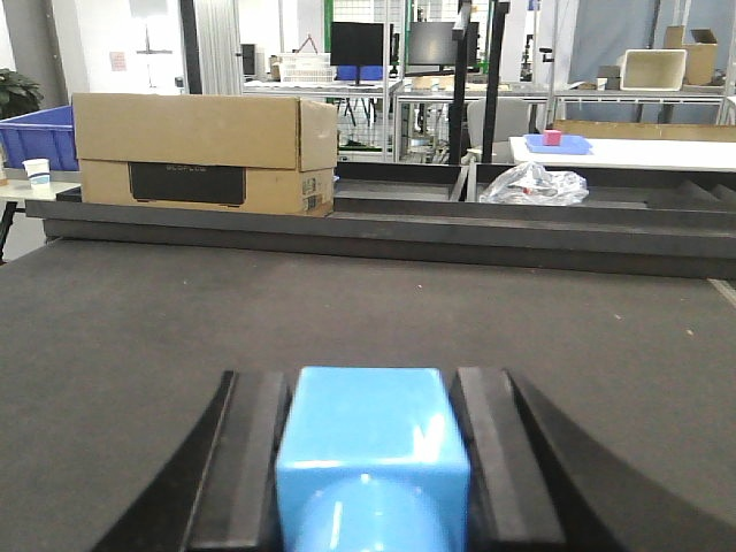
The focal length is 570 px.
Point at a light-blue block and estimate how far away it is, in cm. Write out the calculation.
Position in the image: (374, 442)
Edges: (276, 459), (468, 459)
Size in the image = 468 - 276 = 192 px
True size ≈ 2.9 cm
Distance from the camera = focal length * true size / size in the image = 570 * 2.9 / 192 = 8.6 cm
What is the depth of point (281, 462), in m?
0.086
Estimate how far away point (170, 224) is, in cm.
109.4
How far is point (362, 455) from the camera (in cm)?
8.7
